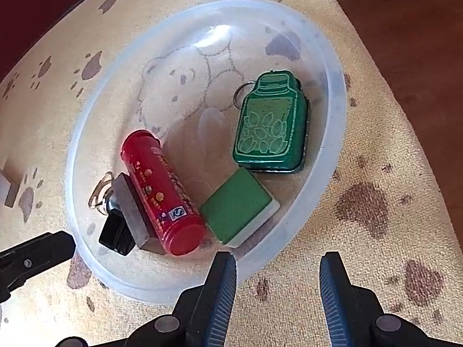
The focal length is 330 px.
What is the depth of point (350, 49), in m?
0.219
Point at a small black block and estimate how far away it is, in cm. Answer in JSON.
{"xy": [116, 234], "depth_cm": 20.6}
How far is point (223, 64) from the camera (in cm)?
25.5
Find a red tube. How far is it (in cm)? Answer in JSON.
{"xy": [160, 195], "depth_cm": 18.9}
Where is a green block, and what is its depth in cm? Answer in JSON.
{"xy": [238, 206], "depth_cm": 18.5}
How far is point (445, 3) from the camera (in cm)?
100.6
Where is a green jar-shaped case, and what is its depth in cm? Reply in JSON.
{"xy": [273, 125], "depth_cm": 19.4}
